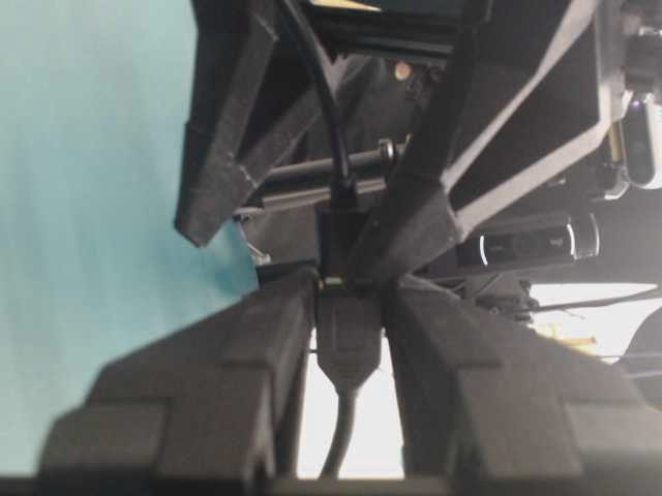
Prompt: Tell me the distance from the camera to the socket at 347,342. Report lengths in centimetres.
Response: Somewhere near 15.8 centimeters.

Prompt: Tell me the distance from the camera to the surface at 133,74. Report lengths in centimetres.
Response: Somewhere near 40.0 centimeters.

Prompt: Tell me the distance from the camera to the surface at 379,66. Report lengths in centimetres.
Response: Somewhere near 96.9 centimeters.

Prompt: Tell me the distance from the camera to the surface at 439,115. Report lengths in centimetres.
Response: Somewhere near 12.0 centimeters.

